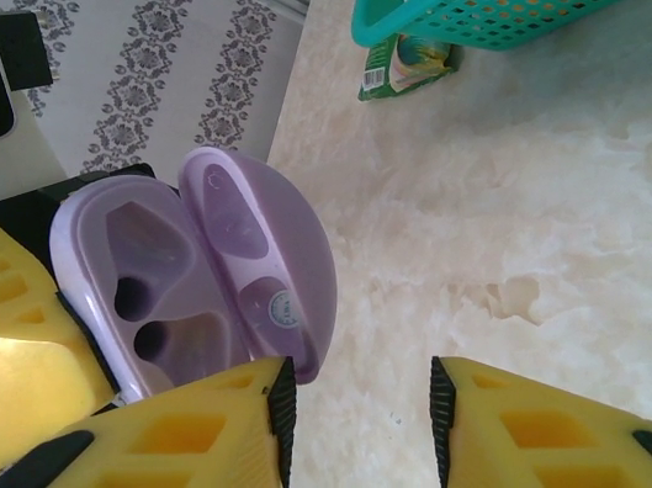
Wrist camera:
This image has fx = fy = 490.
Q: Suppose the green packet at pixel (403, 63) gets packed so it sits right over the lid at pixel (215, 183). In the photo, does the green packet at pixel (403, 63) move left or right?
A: Left.
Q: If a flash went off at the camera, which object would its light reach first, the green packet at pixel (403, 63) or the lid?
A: The lid.
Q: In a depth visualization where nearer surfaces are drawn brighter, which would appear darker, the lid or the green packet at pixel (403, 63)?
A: The green packet.
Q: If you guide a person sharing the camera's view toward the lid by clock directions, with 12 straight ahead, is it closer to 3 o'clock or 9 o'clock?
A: 9 o'clock.
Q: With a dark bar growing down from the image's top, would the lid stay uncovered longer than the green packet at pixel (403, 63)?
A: Yes.
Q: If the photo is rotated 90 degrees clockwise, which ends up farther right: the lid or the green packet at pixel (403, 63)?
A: The green packet.
